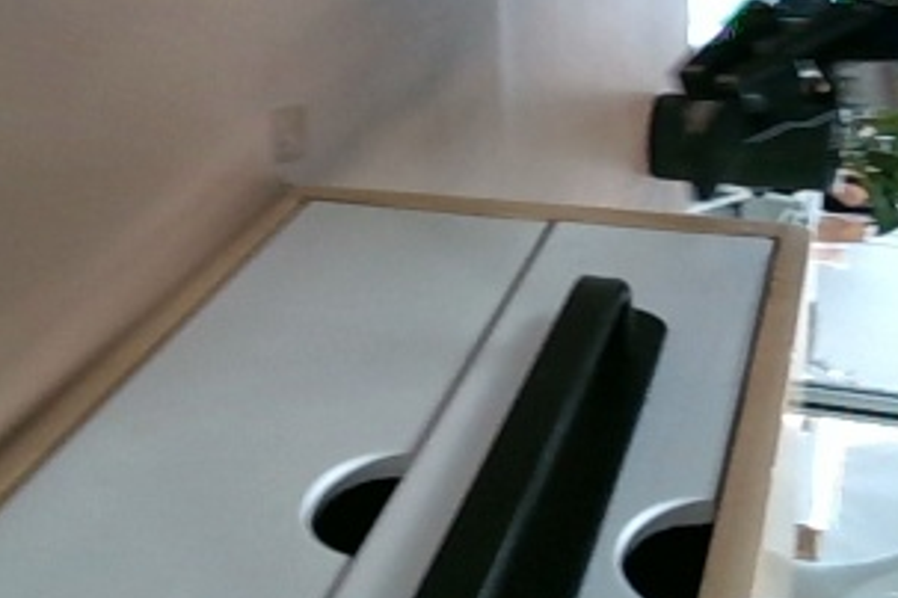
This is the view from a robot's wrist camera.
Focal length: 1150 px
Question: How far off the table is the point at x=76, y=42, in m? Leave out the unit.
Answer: 0.000

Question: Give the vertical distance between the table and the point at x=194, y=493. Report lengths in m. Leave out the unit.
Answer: 0.062

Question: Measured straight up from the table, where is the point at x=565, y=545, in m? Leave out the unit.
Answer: 0.164

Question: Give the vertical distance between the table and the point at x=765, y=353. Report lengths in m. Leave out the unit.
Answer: 0.199

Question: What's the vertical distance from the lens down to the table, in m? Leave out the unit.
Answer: 0.221

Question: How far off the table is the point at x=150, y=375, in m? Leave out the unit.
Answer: 0.020

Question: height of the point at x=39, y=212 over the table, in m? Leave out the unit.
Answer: 0.000

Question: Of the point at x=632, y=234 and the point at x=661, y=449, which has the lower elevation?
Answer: point at x=632, y=234

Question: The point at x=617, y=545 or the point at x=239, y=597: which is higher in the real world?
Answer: point at x=617, y=545

